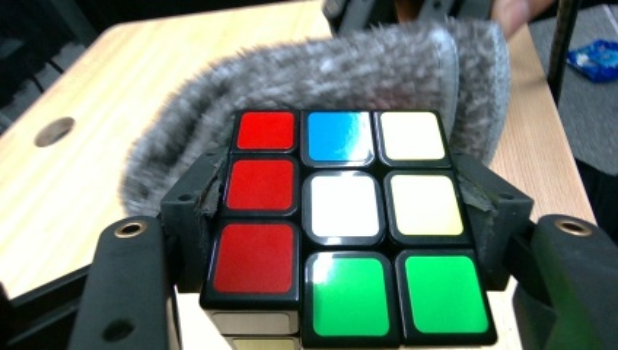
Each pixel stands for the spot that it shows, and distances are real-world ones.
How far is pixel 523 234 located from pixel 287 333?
0.060 m

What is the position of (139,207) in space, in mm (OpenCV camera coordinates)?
(-65, 12, 121)

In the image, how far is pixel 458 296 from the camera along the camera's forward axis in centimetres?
6.6

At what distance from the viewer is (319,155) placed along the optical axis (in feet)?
0.282

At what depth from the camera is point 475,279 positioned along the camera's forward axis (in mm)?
68

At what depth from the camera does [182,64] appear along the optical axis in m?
0.408

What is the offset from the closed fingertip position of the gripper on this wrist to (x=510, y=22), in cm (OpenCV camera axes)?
(7.3, -5.4, 1.3)

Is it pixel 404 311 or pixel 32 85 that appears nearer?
pixel 404 311

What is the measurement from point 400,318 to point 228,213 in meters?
0.045

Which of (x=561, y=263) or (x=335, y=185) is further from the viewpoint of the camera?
(x=335, y=185)

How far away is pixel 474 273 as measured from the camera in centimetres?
6.9

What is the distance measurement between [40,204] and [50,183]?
2.7cm

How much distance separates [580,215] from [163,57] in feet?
1.560

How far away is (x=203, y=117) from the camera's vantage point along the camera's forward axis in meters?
0.114

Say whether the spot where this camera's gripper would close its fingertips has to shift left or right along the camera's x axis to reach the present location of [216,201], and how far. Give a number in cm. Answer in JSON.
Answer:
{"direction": "left", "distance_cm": 2.8}

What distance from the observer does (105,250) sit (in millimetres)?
64

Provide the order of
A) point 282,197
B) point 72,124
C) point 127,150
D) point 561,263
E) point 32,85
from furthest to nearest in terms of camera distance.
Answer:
point 32,85
point 72,124
point 127,150
point 282,197
point 561,263

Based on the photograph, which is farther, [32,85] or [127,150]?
[32,85]

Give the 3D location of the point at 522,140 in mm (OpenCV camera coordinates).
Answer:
(160, -26, 235)

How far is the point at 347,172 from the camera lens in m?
0.083

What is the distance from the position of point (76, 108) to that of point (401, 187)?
1.516 feet

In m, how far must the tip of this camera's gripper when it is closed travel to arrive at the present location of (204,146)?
0.044

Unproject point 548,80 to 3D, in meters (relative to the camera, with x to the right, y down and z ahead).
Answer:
(0.203, -0.080, 0.265)

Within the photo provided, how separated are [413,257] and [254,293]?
0.036m

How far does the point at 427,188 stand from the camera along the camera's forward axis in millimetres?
81

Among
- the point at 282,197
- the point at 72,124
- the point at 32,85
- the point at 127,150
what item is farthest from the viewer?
the point at 32,85

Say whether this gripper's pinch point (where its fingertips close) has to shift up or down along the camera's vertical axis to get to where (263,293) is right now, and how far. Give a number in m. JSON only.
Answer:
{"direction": "down", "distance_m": 0.030}
